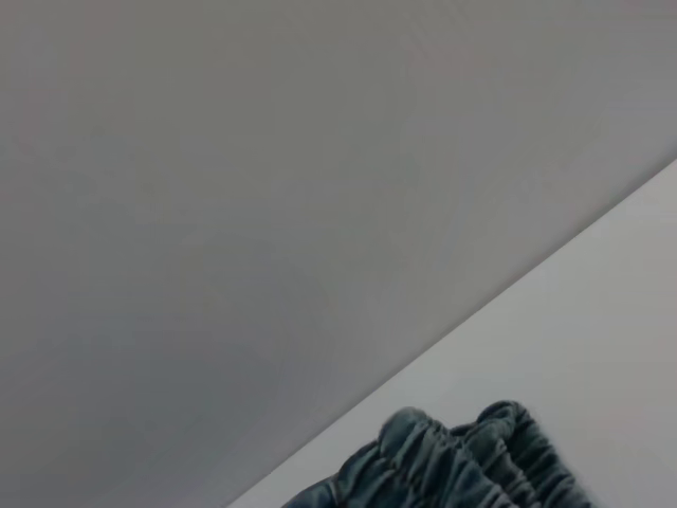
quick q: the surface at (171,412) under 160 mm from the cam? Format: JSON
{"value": false}
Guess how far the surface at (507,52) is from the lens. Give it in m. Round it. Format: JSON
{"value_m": 0.27}
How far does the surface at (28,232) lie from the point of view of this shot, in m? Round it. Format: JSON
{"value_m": 0.26}
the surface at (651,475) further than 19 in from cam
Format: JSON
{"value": false}
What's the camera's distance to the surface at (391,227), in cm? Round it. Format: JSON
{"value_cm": 30}
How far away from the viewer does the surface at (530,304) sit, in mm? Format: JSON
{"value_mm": 313}
